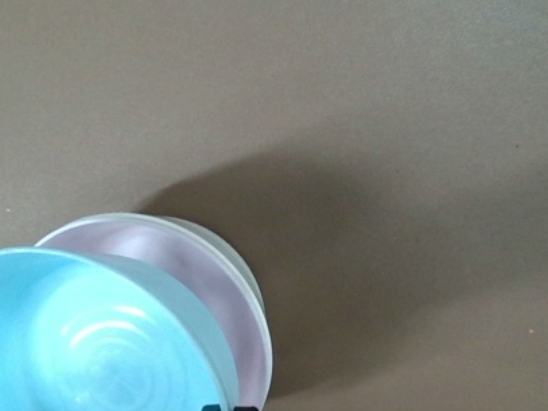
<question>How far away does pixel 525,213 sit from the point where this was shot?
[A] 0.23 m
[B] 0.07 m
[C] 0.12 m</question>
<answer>[A]</answer>
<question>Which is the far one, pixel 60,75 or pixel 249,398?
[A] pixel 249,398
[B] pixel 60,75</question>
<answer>[B]</answer>
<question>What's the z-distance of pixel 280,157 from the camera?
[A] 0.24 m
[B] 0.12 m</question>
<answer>[A]</answer>
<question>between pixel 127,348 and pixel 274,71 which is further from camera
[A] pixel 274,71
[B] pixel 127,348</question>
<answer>[A]</answer>
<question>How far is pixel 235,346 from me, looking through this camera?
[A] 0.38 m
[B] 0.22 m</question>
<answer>[B]</answer>
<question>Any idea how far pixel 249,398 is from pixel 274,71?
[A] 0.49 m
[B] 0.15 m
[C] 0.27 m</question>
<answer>[B]</answer>
